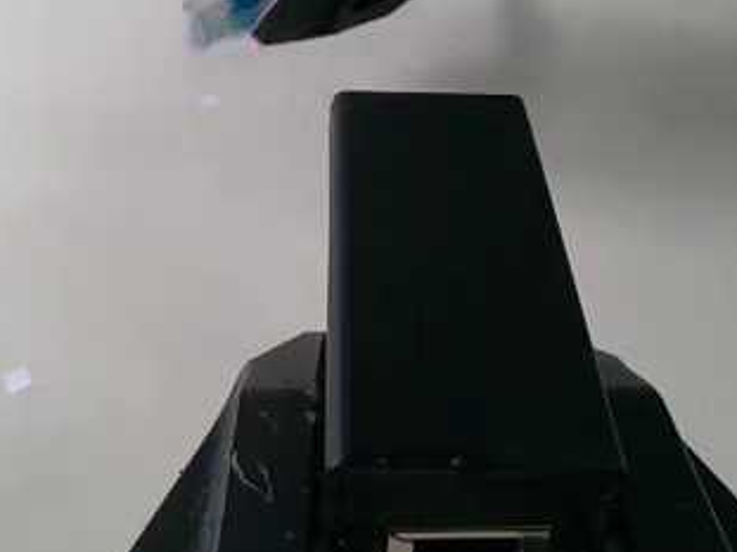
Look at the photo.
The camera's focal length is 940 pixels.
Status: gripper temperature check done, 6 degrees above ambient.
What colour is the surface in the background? Pale grey or off-white
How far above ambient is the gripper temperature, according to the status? 6 degrees
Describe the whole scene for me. A large dark gripper part fills the middle and bottom of the view, over a plain, pale surface. At the top edge there is another dark piece, with something bluish and blurry beside it. A small whitish square patch is visible near the left edge.
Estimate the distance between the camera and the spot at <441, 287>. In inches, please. 2.9 inches
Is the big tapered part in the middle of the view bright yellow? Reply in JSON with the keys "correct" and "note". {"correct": false, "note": "The big tapered part in the middle is black, not bright yellow."}
